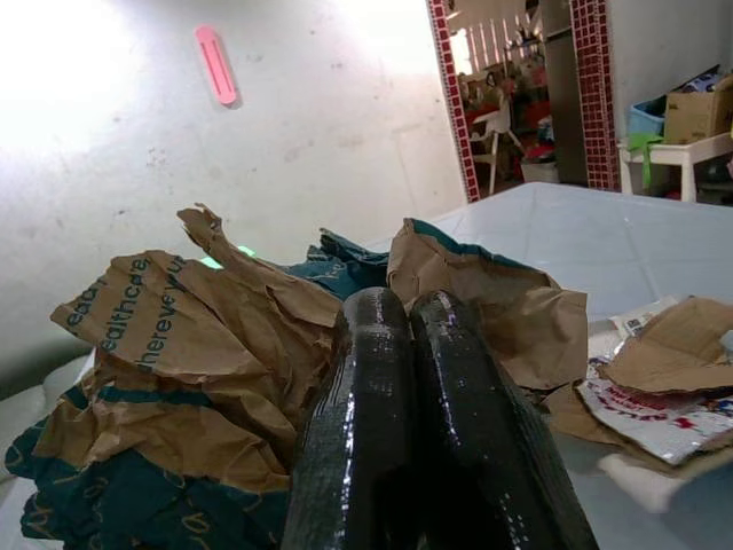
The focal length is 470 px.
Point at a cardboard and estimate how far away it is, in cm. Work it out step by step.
Location: (533, 320)
Endpoints: (391, 254), (585, 357)
Size in pixels = √((585 - 391)² + (357 - 254)²) = 220 px
True size ≈ 5.1 cm
Depth = focal length · true size / size in pixels = 470 · 5.1 / 220 = 10.9 cm
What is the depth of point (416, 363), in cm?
7.6
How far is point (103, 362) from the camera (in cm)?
9.5
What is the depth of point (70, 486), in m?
0.087
